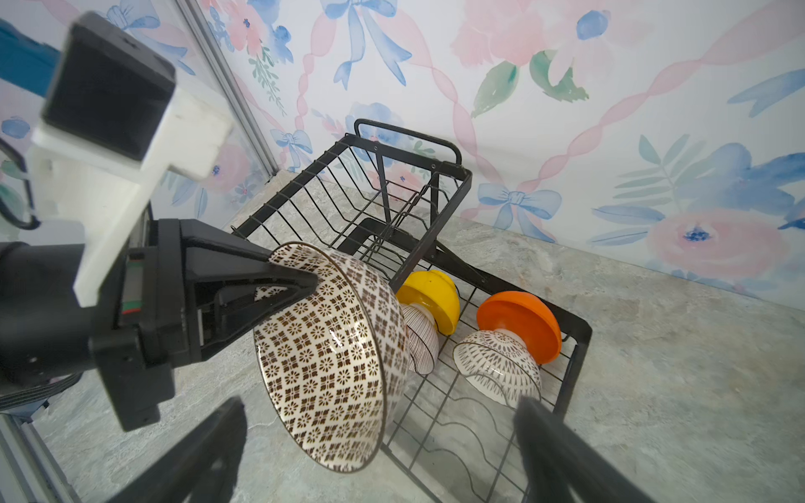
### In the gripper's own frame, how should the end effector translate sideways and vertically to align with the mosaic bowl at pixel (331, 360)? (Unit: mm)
Left by 34 mm, then down by 69 mm.

